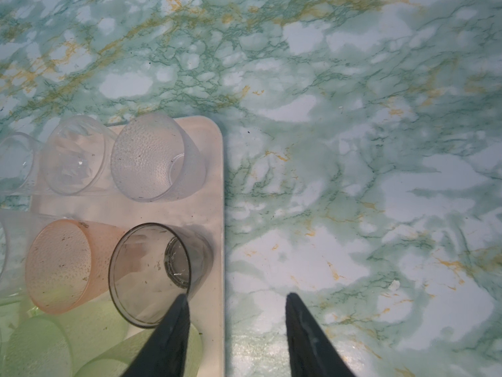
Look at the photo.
Q: In gripper-forward terms, how far away is the tray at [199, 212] from the tips? No need to be exact.
A: 15 centimeters
Q: Which way to the tray from the tool tip, left or right?
A: Left
